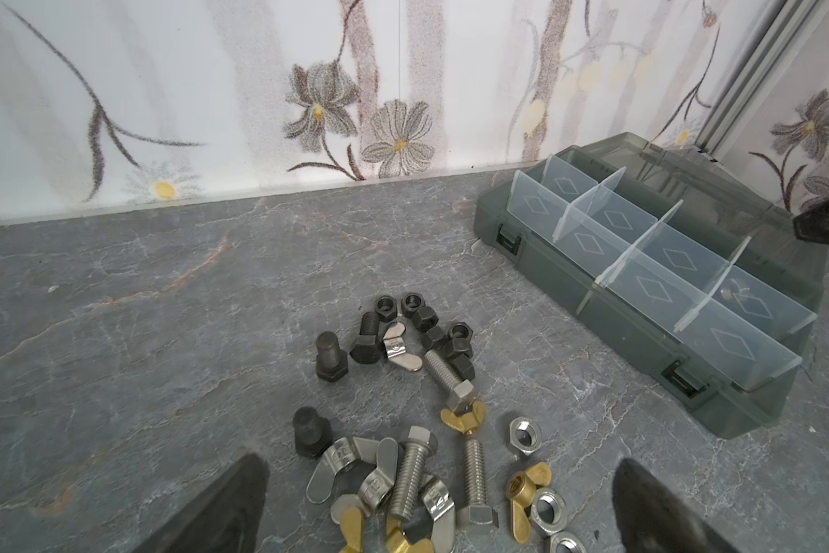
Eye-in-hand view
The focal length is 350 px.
**Question:** If you cropped inward from the right edge of this photo, which would be cut off first, the black bolt at <314, 438> or the brass wing nut at <536, 477>?
**Answer:** the brass wing nut

**Question:** An arrow in the image starts at the black bolt at <314, 438> and ends at the brass wing nut at <536, 477>. Ignoring vertical movement, which way does it point, right or left?
**Answer:** right

